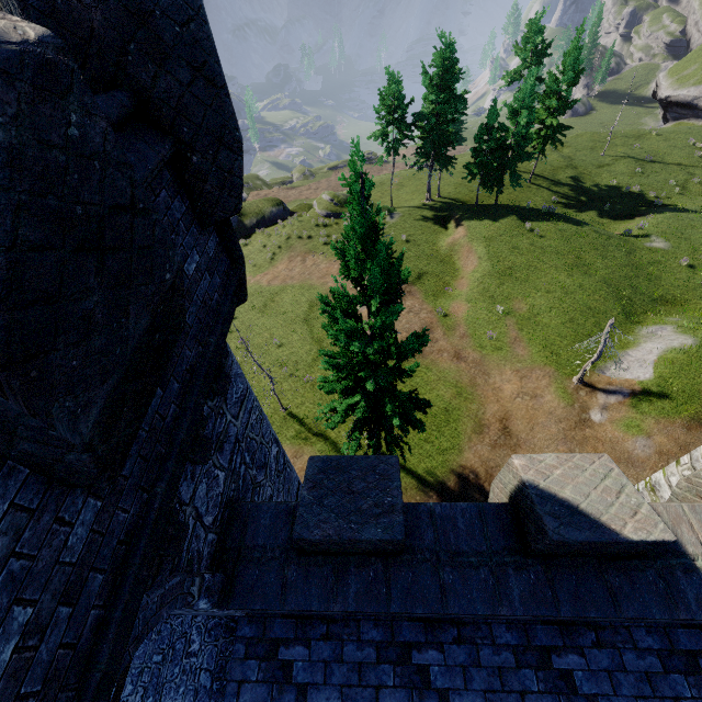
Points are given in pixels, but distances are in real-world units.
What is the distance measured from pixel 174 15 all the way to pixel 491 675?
28.2 feet

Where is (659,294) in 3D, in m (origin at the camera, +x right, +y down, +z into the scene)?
(21.46, -3.93, 24.39)

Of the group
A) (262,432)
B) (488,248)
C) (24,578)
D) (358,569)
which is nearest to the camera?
(24,578)

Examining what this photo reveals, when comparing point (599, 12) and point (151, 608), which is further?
point (599, 12)

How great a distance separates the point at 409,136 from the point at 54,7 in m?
35.3

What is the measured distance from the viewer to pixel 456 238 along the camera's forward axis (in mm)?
31328

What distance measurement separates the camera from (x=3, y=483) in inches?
67.4

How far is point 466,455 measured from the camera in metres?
18.0

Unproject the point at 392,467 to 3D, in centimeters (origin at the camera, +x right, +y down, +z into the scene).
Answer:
(59, 167, 503)

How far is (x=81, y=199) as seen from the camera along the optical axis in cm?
159

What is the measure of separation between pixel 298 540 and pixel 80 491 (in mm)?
2711

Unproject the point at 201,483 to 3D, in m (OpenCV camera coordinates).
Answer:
(-1.95, 1.73, 4.58)

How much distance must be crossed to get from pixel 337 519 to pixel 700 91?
7533 centimetres

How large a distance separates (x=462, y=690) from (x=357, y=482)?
3.58 metres

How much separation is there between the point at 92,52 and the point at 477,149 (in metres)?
35.6

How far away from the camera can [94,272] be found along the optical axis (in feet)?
5.41

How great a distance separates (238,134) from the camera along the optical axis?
3.51 metres

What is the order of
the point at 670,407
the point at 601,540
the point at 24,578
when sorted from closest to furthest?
the point at 24,578
the point at 601,540
the point at 670,407

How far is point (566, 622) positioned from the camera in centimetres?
558

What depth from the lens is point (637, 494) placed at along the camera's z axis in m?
4.41

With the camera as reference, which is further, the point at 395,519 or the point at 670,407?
the point at 670,407

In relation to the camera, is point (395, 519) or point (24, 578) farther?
point (395, 519)

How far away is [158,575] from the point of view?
3650 millimetres
